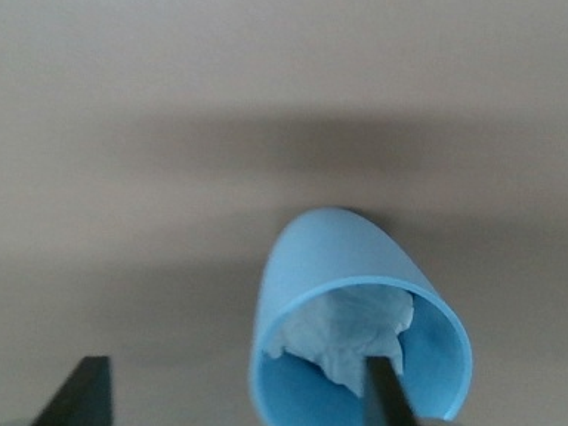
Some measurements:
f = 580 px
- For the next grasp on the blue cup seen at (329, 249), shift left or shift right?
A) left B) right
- B
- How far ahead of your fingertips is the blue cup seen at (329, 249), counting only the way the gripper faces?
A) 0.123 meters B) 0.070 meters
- B
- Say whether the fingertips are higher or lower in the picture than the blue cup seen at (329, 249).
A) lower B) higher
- A
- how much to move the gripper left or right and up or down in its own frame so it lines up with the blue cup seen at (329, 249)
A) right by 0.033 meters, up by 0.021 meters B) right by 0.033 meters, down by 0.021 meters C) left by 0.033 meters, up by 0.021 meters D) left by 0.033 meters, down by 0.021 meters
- A
